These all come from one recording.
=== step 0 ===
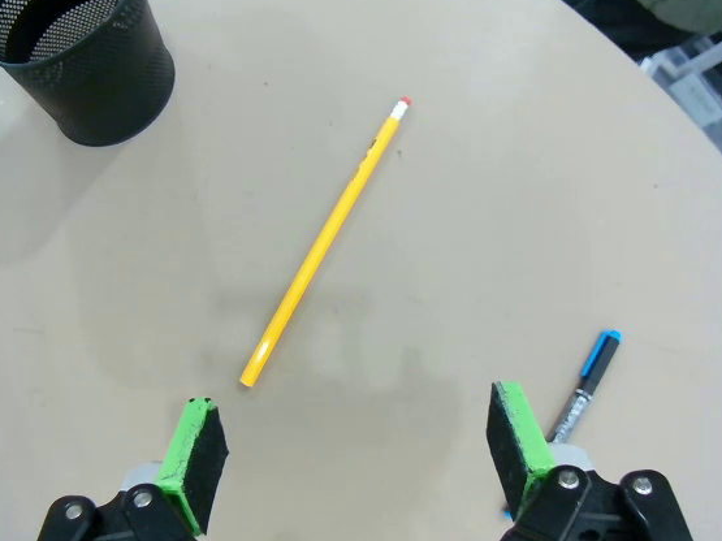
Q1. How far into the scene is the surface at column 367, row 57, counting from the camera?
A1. About 27.4 cm from the camera.

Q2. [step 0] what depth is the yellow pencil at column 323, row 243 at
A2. Approximately 24.6 cm.

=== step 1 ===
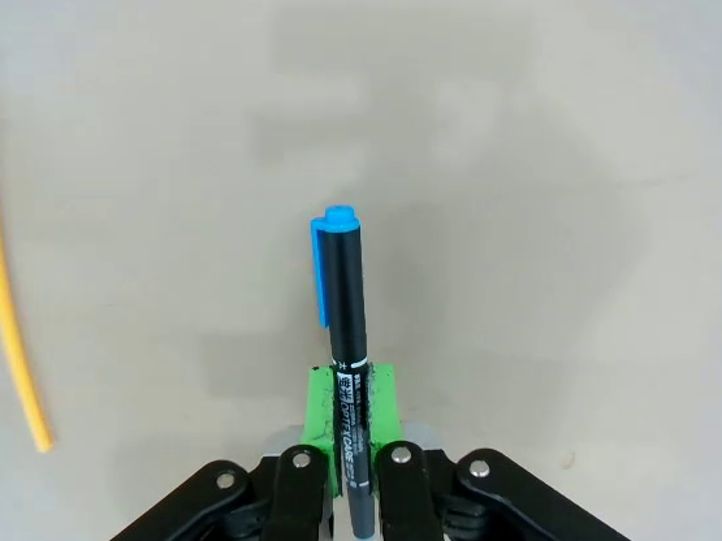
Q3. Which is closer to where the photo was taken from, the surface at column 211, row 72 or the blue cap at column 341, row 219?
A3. The blue cap at column 341, row 219 is nearer.

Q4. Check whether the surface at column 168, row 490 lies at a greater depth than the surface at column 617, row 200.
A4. yes

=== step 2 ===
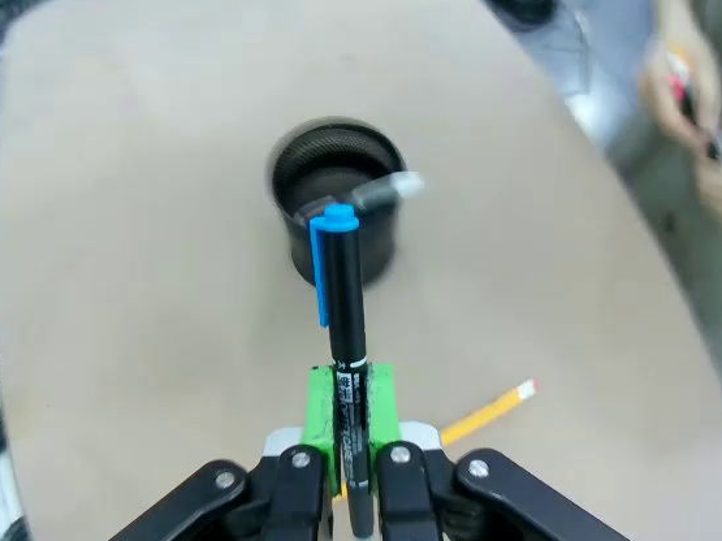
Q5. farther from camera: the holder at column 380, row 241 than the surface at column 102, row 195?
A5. no

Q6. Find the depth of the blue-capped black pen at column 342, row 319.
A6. The depth is 11.6 cm.

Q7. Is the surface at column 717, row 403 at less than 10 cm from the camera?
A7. no

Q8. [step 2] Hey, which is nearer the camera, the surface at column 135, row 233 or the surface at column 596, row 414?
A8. The nearer one is the surface at column 596, row 414.

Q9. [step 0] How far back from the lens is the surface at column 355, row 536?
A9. 23.4 cm, roughly.

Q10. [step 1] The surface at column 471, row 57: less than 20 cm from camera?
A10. yes

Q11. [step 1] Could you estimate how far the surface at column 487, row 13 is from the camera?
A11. Maybe 12.4 cm.

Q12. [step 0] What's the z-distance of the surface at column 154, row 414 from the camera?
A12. Somewhere near 22.5 cm.

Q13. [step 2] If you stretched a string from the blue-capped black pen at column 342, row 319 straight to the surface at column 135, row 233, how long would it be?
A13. It comes to 31.5 cm.

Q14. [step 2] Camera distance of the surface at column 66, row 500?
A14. 28.3 cm from the camera.

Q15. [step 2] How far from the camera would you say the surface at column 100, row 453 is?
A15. 30.0 cm, roughly.

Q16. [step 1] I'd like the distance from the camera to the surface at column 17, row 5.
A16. About 11.9 cm from the camera.

